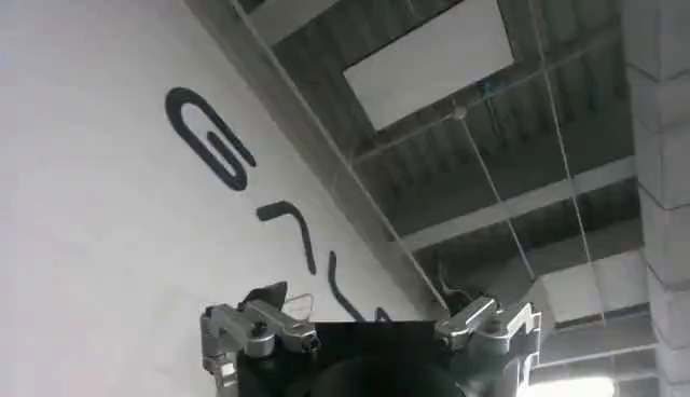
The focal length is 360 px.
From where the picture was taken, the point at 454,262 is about 12.7 feet away.
